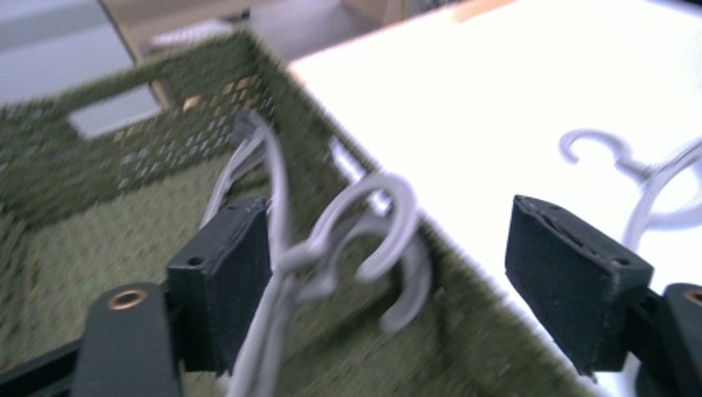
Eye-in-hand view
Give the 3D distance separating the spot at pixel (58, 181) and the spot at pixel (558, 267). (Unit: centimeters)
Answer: 38 cm
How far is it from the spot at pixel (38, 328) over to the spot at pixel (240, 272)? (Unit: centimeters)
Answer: 29 cm
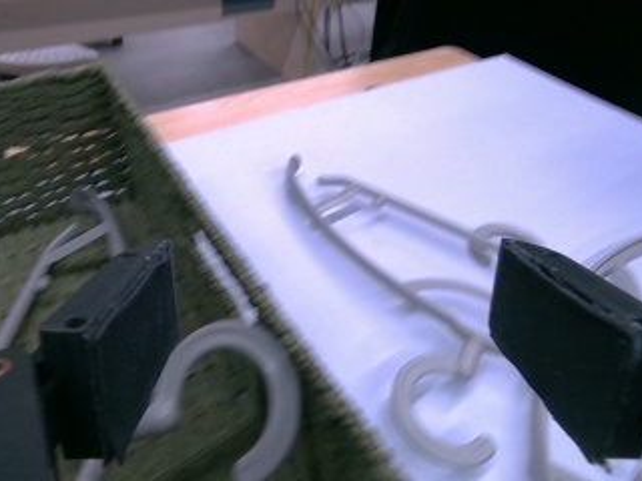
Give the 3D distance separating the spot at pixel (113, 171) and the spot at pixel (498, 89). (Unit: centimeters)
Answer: 52 cm
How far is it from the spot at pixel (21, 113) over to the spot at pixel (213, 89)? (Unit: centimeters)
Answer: 157 cm
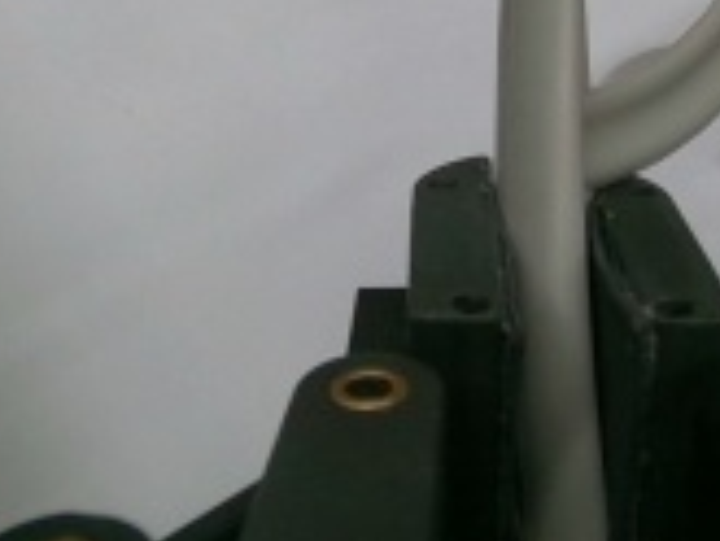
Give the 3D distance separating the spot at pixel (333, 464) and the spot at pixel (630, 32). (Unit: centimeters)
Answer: 31 cm
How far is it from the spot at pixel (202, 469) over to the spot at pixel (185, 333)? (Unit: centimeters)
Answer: 4 cm
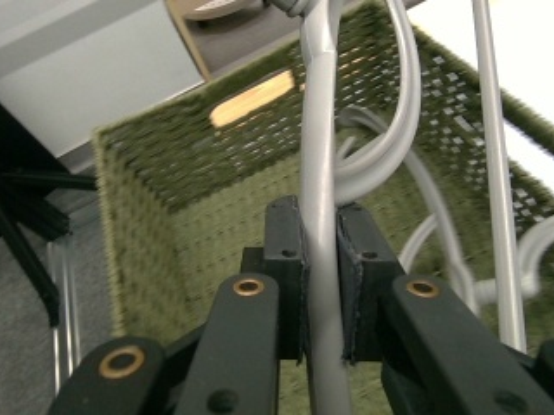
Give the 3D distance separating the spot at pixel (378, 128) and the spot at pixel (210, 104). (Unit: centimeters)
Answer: 16 cm
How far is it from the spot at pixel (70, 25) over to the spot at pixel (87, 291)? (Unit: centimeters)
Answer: 80 cm
